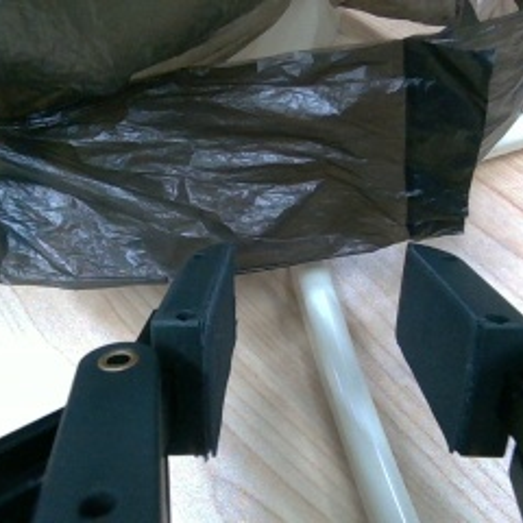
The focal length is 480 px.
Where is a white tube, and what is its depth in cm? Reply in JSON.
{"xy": [380, 482], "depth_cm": 11.9}
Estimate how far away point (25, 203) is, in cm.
8.8
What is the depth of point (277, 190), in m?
0.095
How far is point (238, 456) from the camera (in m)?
0.129
